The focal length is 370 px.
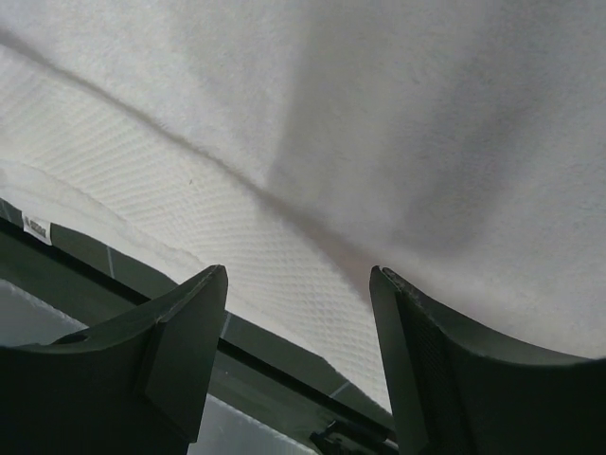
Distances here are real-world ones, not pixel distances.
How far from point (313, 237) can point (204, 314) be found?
7.2 centimetres

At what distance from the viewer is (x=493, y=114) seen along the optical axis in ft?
0.365

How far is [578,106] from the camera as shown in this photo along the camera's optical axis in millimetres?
102

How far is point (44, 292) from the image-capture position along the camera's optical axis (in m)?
0.398

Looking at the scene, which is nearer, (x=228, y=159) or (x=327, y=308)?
(x=228, y=159)

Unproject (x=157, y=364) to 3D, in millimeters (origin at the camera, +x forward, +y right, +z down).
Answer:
(81, -32, 30)

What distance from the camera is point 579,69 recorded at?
0.097 meters

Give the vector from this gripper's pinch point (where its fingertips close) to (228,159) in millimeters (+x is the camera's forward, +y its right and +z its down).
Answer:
(14, -31, -48)

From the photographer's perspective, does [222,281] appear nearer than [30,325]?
Yes

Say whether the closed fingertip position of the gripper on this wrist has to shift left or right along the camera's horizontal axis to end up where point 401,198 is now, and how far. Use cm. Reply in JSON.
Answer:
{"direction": "right", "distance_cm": 4.0}

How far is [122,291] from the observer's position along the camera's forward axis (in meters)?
0.330

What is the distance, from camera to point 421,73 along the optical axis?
0.366ft

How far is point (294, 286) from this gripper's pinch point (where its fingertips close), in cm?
3.9

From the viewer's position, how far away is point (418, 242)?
153 mm

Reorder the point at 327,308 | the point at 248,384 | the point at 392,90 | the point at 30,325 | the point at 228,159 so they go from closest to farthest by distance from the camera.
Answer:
1. the point at 392,90
2. the point at 228,159
3. the point at 327,308
4. the point at 248,384
5. the point at 30,325

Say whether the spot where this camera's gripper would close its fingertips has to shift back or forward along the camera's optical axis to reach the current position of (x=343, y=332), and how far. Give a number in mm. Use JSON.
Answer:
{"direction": "forward", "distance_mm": 43}

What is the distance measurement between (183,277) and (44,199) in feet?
0.330

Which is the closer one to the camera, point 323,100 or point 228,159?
point 323,100

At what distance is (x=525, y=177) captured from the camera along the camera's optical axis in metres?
0.120

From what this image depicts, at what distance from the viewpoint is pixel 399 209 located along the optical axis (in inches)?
5.77

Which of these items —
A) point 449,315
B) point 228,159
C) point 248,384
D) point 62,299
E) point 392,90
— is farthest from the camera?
point 62,299

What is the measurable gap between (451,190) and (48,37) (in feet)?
0.577

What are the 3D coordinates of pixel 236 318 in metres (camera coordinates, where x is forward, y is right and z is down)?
(0.282, -0.052, 0.069)

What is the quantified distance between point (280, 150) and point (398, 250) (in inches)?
2.59

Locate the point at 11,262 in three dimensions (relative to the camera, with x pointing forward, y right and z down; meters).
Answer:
(0.377, -0.301, 0.036)

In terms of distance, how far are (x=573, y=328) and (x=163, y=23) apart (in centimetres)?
20.0

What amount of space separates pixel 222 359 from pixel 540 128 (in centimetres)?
31.1
